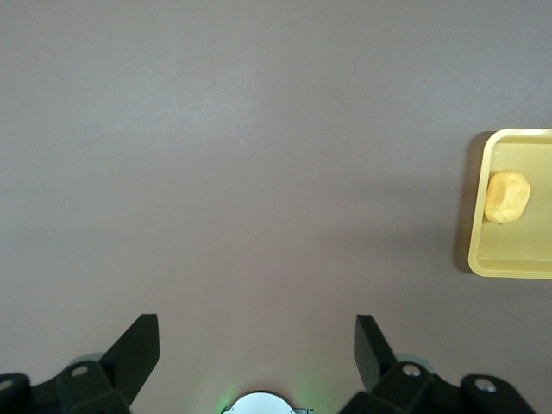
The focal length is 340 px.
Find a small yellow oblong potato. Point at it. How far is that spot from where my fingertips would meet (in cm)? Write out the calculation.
Where the fingertips would meet: at (257, 337), depth ≈ 16.4 cm
Small yellow oblong potato: at (509, 190), depth ≈ 55.5 cm
Forward = object depth - fingertip depth = 55.5 - 16.4 = 39.1 cm
Right of the fingertips ≈ 39.7 cm
Down from the fingertips ≈ -9.7 cm
Distance = √(forward² + right² + down²) = √(39.1² + 39.7² + (-9.7)²) = 56.6 cm
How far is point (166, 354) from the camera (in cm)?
70.5
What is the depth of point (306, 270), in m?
0.645
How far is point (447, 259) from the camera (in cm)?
62.0
